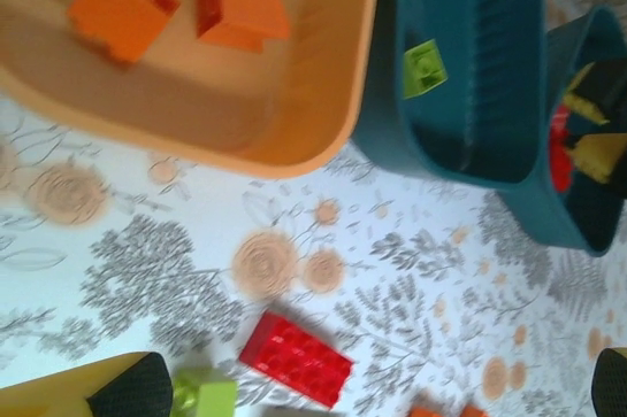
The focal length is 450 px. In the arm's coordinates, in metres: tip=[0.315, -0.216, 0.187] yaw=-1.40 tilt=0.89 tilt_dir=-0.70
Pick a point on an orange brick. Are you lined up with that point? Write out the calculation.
Orange brick: at (123, 8)
Going straight down, the gripper lands at: (140, 299)
Gap right in the image ≈ -0.020 m
Gap up in the image ≈ 0.127 m
Image right, in the arm's axes = (cos(yaw), sin(yaw)) = (cos(-1.40), sin(-1.40)) = (0.170, -0.985)
Image up, in the arm's axes = (-sin(yaw), cos(yaw)) = (0.985, 0.170)
Move = gap right × image right + gap up × image up = -0.020 × (0.170, -0.985) + 0.127 × (0.985, 0.170) = (0.122, 0.041) m
Goal = tip + move = (0.315, -0.216) + (0.122, 0.041) = (0.437, -0.175) m
Distance to move = √(0.122² + 0.041²) = 0.129 m
Lined up (within 0.02 m)? 0.129 ≥ 0.02, so no
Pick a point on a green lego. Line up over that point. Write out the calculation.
Green lego: at (203, 410)
Going straight down, the gripper lands at: (140, 299)
Gap right in the image ≈ 0.020 m
Gap up in the image ≈ -0.051 m
Image right, in the arm's axes = (cos(yaw), sin(yaw)) = (cos(-1.40), sin(-1.40)) = (0.170, -0.985)
Image up, in the arm's axes = (-sin(yaw), cos(yaw)) = (0.985, 0.170)
Move = gap right × image right + gap up × image up = 0.020 × (0.170, -0.985) + (-0.051) × (0.985, 0.170) = (-0.047, -0.028) m
Goal = tip + move = (0.315, -0.216) + (-0.047, -0.028) = (0.268, -0.244) m
Distance to move = √((-0.047)² + (-0.028)²) = 0.055 m
Lined up already (within 0.02 m)? 0.055 ≥ 0.02, so no
